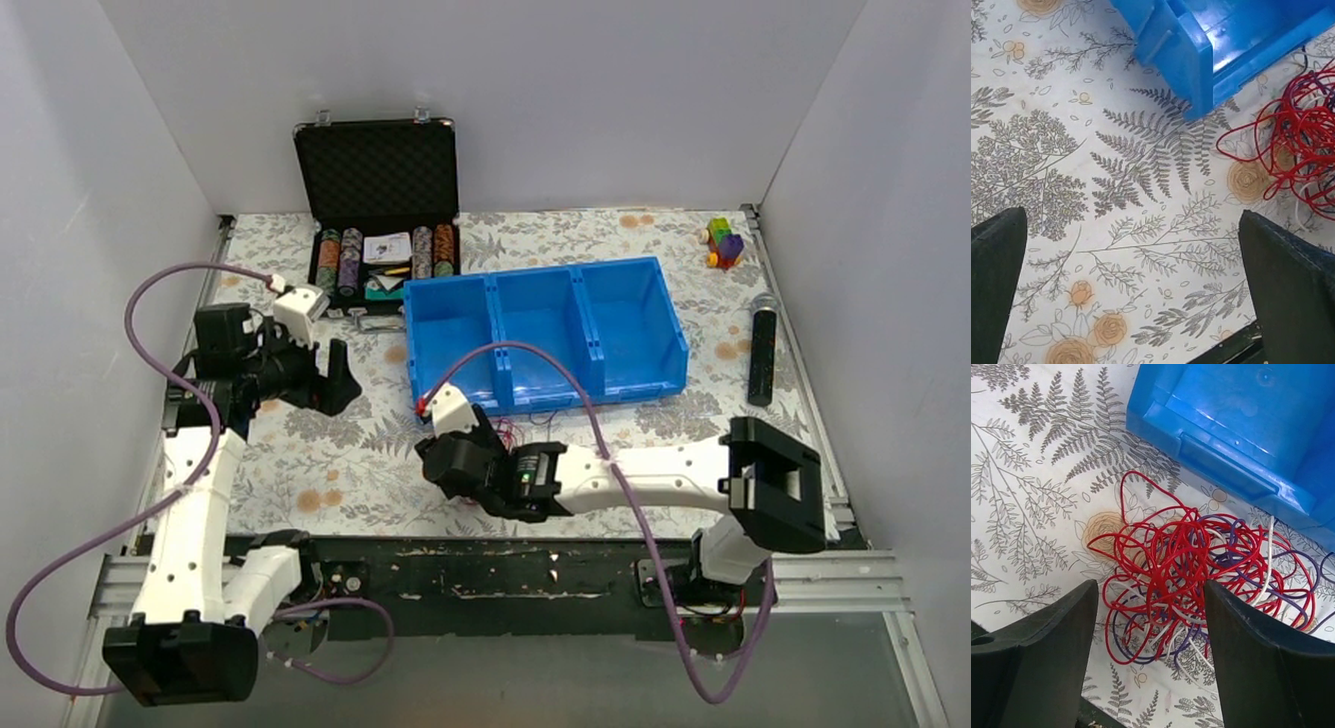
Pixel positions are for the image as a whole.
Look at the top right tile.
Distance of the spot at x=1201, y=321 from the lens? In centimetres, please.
36.5 centimeters
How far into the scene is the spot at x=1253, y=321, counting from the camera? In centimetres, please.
37.9 centimeters
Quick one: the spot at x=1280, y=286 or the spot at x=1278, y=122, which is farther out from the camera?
the spot at x=1278, y=122
